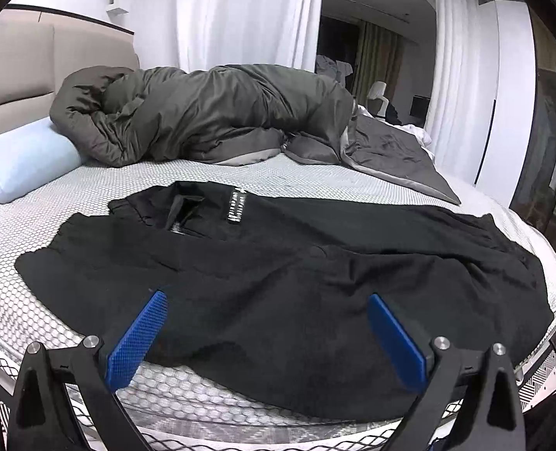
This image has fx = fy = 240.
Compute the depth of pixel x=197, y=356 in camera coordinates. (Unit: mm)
166 millimeters
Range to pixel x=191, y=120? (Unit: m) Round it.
0.62 meters
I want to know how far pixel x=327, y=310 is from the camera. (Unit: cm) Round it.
22 centimeters
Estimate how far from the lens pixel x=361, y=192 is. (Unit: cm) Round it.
57 centimeters
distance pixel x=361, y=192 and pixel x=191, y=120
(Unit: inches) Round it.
20 inches
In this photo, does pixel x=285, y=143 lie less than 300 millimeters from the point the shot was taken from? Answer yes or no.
no
